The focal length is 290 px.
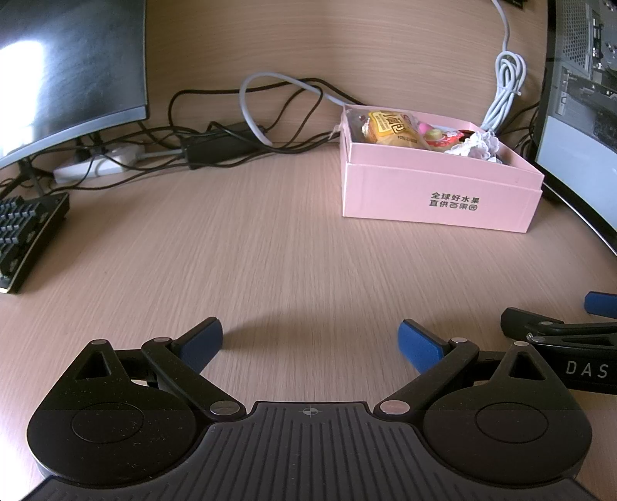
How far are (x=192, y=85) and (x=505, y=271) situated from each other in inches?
17.91

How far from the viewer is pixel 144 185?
1.054 ft

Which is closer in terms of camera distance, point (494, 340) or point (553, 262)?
point (494, 340)

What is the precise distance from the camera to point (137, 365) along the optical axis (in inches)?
3.35

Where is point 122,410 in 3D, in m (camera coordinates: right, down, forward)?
(-0.044, 0.036, 0.052)

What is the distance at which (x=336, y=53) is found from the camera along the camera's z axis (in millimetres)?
327

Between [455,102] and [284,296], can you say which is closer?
[284,296]

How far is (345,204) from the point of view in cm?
24.3

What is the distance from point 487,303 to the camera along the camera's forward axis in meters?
0.171

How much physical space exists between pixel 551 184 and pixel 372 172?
0.978 feet

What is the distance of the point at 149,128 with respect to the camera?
382mm

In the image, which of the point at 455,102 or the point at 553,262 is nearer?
the point at 553,262

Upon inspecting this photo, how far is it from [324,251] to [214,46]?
0.346m

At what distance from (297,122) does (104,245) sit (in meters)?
0.308

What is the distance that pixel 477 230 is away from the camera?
236 mm

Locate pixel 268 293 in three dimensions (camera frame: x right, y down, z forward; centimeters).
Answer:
(-2.5, 2.1, 18.5)

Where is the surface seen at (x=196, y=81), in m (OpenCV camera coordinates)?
(-0.164, -0.264, 0.349)

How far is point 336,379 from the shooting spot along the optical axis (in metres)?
0.138

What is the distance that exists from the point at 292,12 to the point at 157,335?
16.13 inches

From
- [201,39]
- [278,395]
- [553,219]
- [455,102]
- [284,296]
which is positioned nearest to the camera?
[278,395]

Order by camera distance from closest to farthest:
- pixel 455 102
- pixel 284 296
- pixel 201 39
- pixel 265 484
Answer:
pixel 265 484 < pixel 284 296 < pixel 201 39 < pixel 455 102

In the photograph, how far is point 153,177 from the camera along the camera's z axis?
1.110ft

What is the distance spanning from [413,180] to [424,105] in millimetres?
243
